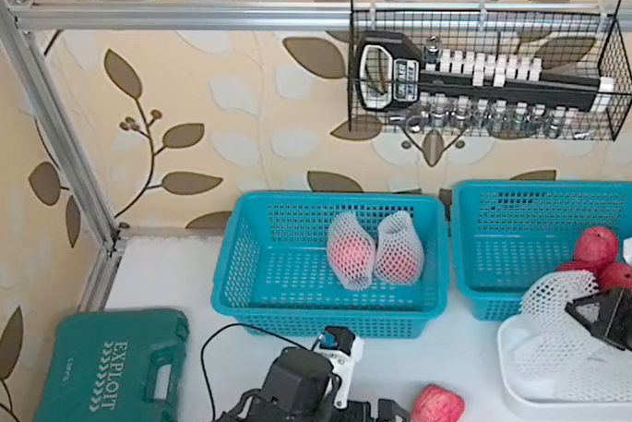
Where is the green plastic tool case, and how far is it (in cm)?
(111, 392), 96.5 cm
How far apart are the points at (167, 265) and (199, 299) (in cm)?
23.8
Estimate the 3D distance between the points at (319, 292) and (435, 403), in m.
0.318
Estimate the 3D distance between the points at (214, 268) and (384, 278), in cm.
27.4
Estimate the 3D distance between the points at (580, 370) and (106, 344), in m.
0.703
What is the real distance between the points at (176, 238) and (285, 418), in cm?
66.9
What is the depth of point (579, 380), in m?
0.992
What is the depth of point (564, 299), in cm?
90.7
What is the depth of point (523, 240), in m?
1.214
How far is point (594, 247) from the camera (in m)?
1.122
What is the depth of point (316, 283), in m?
1.159
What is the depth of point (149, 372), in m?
0.995
